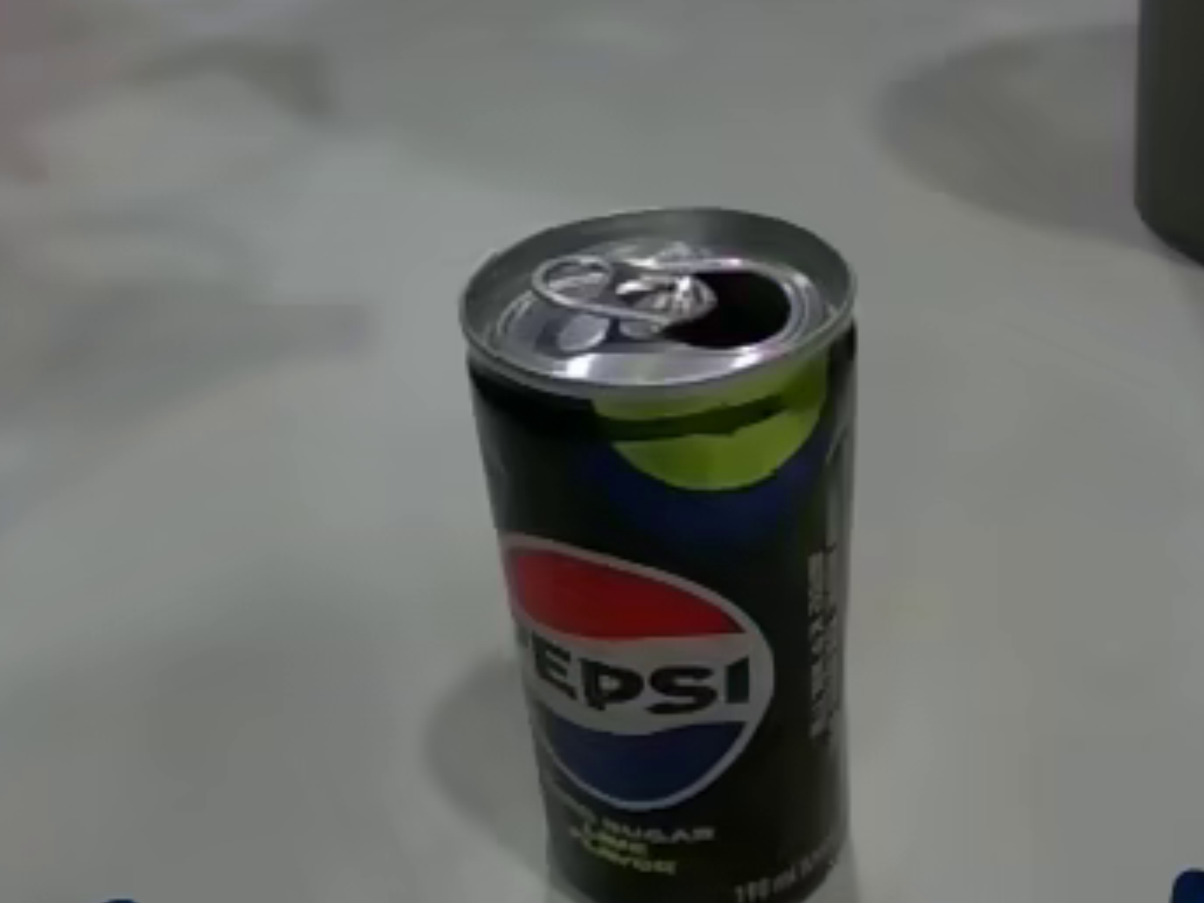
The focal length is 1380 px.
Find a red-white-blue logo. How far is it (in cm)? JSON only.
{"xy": [631, 687], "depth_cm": 18.7}
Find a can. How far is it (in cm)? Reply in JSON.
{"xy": [666, 453], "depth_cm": 16.5}
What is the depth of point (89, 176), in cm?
52.1
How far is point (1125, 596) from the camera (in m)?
0.283
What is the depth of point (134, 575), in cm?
30.7
